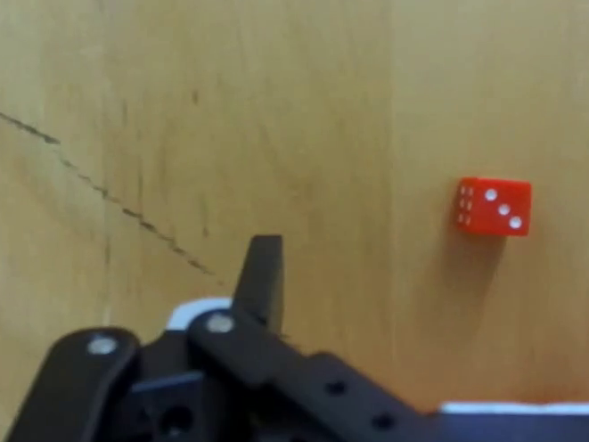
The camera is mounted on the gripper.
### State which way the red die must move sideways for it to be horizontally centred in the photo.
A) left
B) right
A

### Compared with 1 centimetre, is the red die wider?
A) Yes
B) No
A

